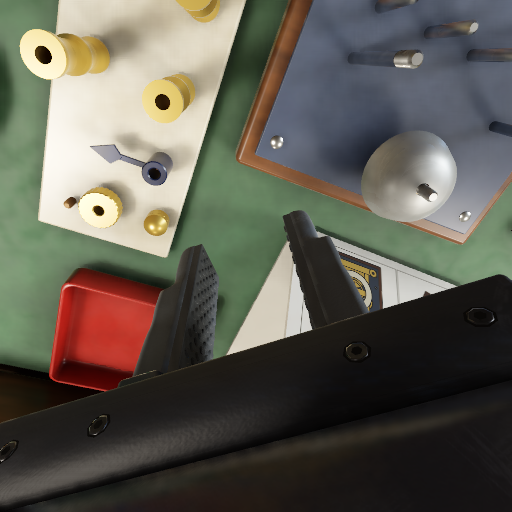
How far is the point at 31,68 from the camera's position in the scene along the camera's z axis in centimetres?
14.6

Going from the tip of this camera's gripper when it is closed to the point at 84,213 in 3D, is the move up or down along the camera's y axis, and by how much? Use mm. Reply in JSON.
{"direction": "up", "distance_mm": 24}

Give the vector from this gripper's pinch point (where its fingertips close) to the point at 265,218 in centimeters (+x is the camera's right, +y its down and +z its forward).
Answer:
(1.0, -2.5, 10.5)

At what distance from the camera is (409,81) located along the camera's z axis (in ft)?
0.649

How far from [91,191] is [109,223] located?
2.3cm

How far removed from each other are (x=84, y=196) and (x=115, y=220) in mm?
23

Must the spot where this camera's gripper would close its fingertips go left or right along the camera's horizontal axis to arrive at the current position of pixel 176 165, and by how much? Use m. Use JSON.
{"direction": "left", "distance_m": 0.049}

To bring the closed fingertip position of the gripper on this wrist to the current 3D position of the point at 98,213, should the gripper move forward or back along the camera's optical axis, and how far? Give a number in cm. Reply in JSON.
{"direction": "forward", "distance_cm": 7.4}

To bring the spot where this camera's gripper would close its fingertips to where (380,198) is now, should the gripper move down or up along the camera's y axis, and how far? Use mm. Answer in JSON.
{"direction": "up", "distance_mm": 28}

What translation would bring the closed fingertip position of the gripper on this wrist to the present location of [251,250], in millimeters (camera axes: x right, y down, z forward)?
(-1, -1, 118)

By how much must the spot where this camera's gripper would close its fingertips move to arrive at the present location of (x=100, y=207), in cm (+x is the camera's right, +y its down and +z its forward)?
(-10.3, -2.9, 8.0)

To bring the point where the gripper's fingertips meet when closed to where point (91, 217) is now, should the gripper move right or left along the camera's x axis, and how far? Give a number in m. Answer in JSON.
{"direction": "left", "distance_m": 0.105}

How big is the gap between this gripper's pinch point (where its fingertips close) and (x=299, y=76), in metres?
0.107

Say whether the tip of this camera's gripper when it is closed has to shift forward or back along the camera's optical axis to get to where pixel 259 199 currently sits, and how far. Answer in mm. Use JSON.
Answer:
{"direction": "forward", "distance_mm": 98}

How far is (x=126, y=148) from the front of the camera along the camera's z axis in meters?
0.221

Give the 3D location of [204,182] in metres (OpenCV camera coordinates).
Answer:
(-0.036, -0.052, 0.245)

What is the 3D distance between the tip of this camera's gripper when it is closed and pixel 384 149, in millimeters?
94

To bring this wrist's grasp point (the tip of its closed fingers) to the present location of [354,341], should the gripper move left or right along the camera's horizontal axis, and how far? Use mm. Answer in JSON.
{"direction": "right", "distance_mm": 21}

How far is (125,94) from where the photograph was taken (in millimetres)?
205

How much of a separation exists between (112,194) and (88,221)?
24mm
